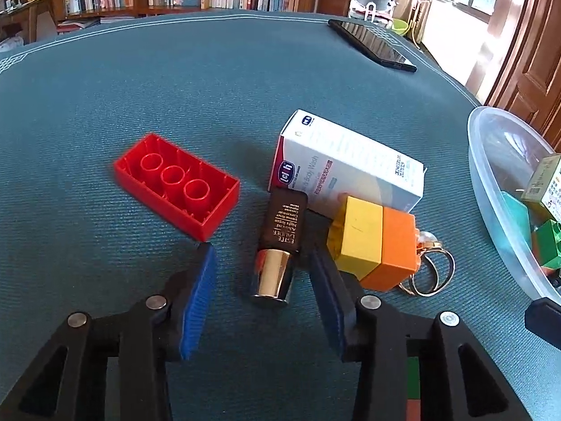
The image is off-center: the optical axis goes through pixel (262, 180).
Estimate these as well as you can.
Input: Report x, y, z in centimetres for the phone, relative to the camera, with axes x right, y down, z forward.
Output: 15.1, -22.6, 36.3
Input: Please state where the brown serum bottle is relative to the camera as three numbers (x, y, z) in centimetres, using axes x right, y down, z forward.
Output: 1.1, 2.2, 12.4
